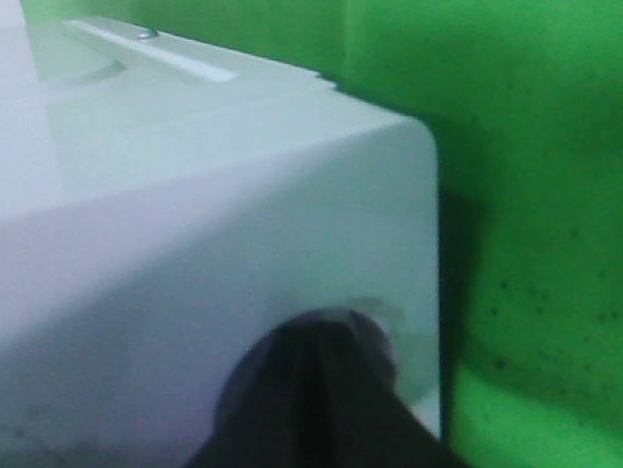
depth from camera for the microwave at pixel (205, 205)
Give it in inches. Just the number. 3.7
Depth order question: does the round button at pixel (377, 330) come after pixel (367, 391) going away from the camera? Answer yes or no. Yes
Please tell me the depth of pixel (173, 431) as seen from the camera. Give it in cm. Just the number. 10.1
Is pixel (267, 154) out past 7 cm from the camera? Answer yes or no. Yes
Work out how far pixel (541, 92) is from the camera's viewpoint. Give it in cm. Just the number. 10.5
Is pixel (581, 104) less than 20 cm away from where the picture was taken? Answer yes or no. Yes
